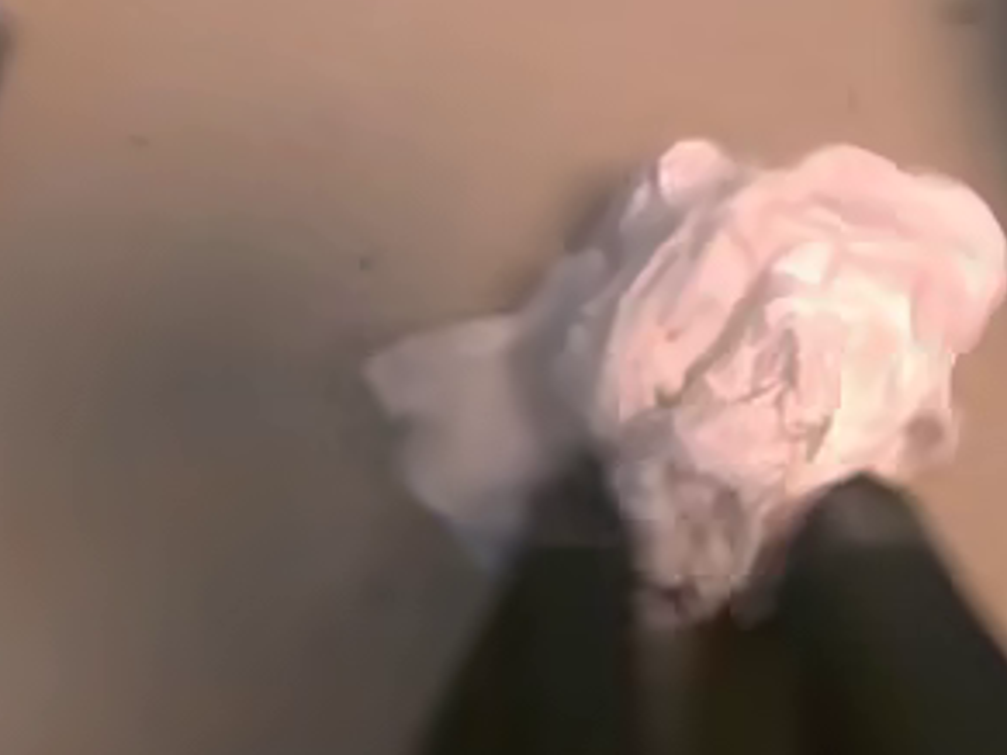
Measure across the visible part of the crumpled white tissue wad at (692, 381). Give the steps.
Actual span: about 5.0 cm
Opposite edges: (480, 532), (966, 188)
Apparent span = sqrt((966 - 480)^2 + (532 - 188)^2) = 595 px
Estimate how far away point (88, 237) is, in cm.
14.5
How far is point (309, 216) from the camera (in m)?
0.145
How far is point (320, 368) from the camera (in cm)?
13.7
